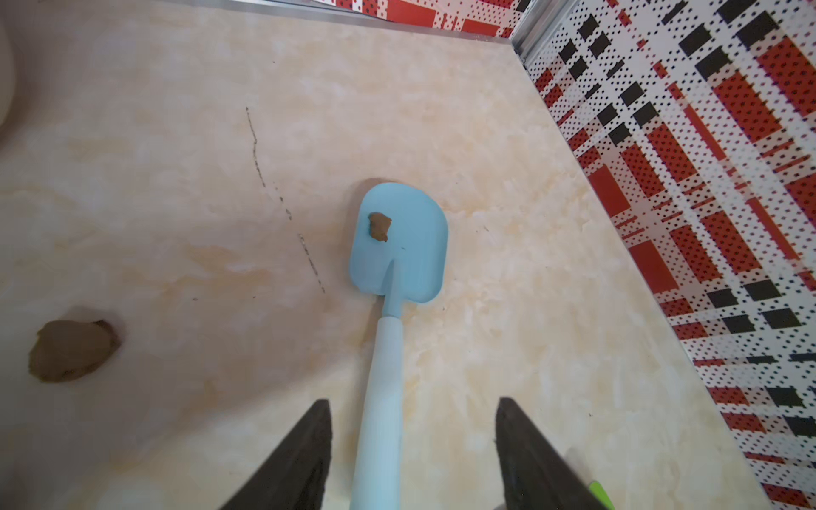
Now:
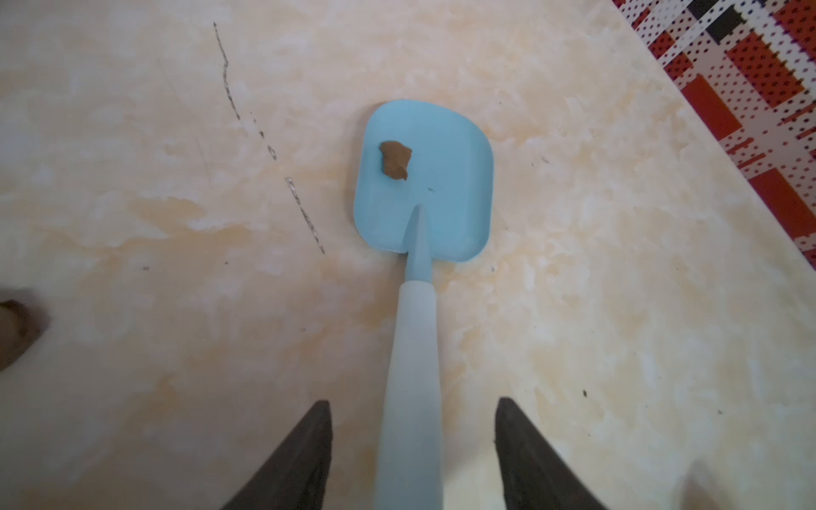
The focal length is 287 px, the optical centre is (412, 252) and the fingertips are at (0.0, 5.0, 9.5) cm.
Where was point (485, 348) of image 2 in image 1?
[434, 366]
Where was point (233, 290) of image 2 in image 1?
[259, 317]
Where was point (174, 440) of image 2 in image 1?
[215, 424]
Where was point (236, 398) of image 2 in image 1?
[260, 396]
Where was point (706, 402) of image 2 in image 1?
[582, 408]
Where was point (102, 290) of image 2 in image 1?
[164, 314]
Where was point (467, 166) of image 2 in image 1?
[430, 232]
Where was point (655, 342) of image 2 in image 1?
[551, 365]
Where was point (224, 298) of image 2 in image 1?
[252, 323]
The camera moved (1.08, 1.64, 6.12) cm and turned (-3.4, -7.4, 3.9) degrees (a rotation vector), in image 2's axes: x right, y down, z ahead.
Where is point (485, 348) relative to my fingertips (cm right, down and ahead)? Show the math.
Match in image 1: (434, 366)
Lens distortion: small
Corrected for the turn = (434, 366) rotated by (3.4, 7.4, -3.9) degrees = (478, 346)
Parallax in x = 478 - 485 = -7 px, too small to triangulate
Depth by eye ≈ 14.3 cm
Right of the camera ≈ 3.7 cm
Down from the camera ≈ 4.5 cm
From the fingertips = (right, down, depth) - fingertips = (3.7, 4.5, 14.3) - (0.0, 5.0, 9.5) = (3.7, -0.5, 4.8) cm
Would closing now pinch that exact spot? no
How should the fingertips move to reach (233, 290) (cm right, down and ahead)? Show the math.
Match in image 1: (259, 317)
Lens distortion: small
Corrected for the turn = (259, 317) rotated by (3.4, 7.4, -3.9) degrees = (309, 305)
Parallax in x = 309 - 233 = 76 px
Pixels from centre = 309 - 412 = -103 px
Depth = (focal length * move right - pixels from centre * move ahead) / parallax = (287 * 1.08 - (-103) * 6.12) / 76 = (309.96 - (-630.36)) / 76 = 940.32 / 76 = 12.4 cm
Right of the camera = (x - centre x) * depth / focal length = (233 - 412) * 12.4 / 287 = -7.7 cm
Down from the camera = (y - centre y) * depth / focal length = (290 - 252) * 12.4 / 287 = 1.6 cm
From the fingertips = (right, down, depth) - fingertips = (-7.7, 1.6, 12.4) - (0.0, 5.0, 9.5) = (-7.7, -3.4, 2.9) cm
Would closing now pinch that exact spot? no
